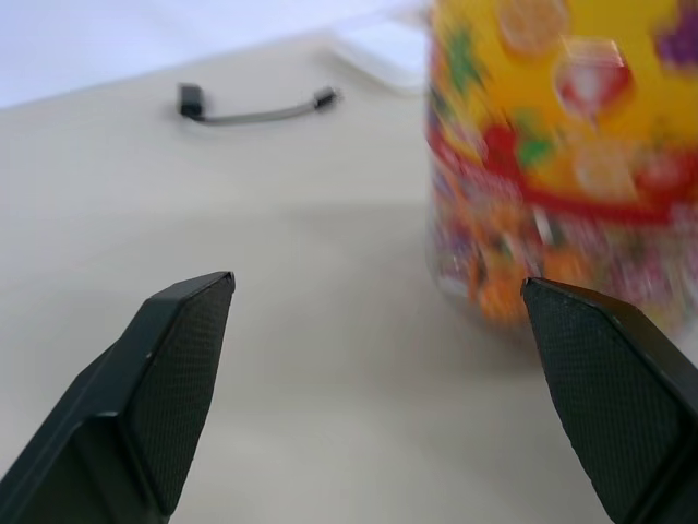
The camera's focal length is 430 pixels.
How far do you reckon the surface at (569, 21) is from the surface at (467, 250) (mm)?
It's about 98 millimeters.
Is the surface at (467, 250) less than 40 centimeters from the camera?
Yes
